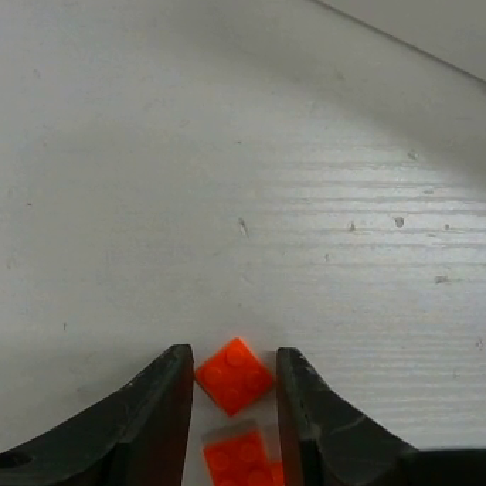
distance from camera to the orange square lego located at <230, 376>: 0.15 m
